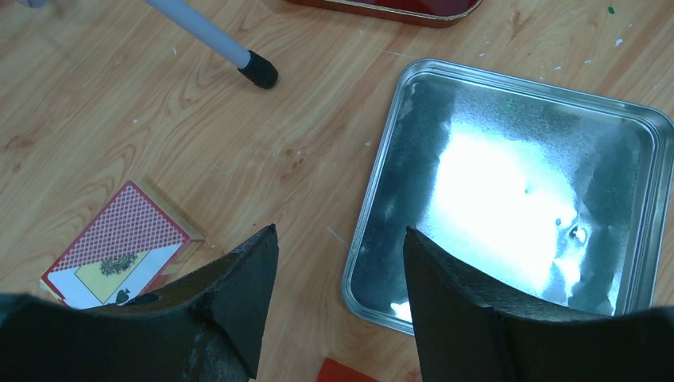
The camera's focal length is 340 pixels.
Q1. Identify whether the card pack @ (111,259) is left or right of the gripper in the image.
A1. left

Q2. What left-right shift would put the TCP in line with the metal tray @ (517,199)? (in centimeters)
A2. 12.0 cm right

